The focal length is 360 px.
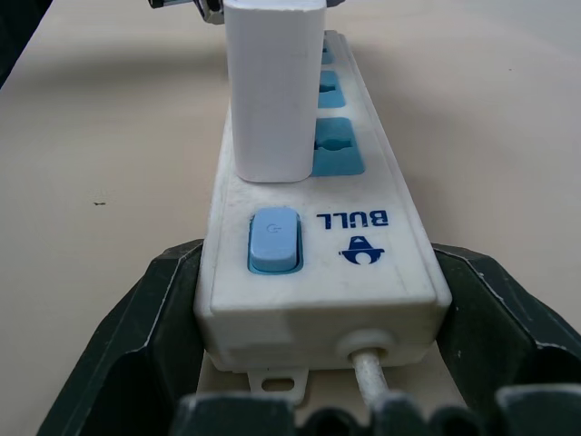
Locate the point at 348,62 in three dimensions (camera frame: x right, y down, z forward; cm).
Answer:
(2.7, -6.8, 15.6)

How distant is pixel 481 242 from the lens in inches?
4.88

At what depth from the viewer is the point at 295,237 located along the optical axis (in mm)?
80

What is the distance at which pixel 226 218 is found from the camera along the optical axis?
9.0 centimetres

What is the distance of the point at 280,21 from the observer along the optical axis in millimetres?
73

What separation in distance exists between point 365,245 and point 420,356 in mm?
31

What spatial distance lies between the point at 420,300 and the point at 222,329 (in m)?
0.041

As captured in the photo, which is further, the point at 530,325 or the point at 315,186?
the point at 315,186

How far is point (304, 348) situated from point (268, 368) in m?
0.012

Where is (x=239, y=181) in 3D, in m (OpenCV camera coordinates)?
(-0.013, -0.010, 0.100)

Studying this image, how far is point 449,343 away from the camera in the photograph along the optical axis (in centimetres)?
7.7

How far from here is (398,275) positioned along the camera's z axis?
0.247 ft

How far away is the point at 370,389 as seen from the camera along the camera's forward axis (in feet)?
0.248

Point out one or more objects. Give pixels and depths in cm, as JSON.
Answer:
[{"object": "charger", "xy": [272, 92], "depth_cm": 8.2}]

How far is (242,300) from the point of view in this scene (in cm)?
7.3

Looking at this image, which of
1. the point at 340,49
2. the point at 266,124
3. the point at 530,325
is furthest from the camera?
the point at 340,49

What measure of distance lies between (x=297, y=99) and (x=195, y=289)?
4.9 centimetres

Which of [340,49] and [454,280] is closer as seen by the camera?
[454,280]
